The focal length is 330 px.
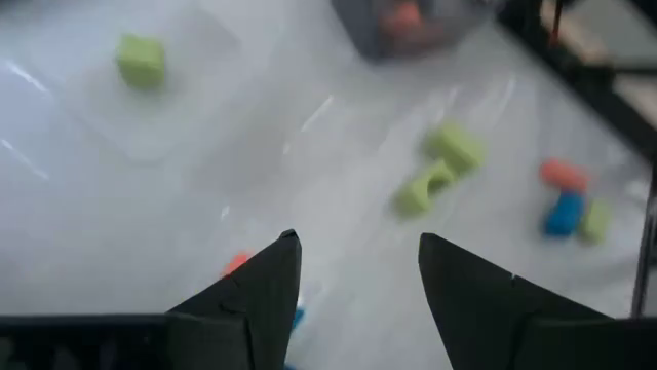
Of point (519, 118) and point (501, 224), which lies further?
point (519, 118)

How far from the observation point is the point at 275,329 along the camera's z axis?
7.6cm

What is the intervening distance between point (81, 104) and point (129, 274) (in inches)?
6.00

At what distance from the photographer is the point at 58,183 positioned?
25.7cm

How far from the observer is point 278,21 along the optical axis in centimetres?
38.0

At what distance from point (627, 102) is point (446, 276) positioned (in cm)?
69.3

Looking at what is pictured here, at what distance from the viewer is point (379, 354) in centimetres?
29.8

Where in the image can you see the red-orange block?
[238,263]

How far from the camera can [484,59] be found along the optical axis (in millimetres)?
482

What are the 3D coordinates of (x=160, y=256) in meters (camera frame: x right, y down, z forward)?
(-0.137, 0.055, 0.265)

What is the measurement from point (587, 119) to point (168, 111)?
23.59 inches

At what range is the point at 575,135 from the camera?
1.634ft

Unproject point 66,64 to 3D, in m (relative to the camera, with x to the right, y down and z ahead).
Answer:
(-0.231, -0.108, 0.287)

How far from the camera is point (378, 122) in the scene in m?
0.380

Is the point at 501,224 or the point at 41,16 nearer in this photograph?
the point at 41,16

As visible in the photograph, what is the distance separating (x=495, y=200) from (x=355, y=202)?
18.5 cm

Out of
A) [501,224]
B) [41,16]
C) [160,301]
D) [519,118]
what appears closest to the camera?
[160,301]

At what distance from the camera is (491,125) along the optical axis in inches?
17.40
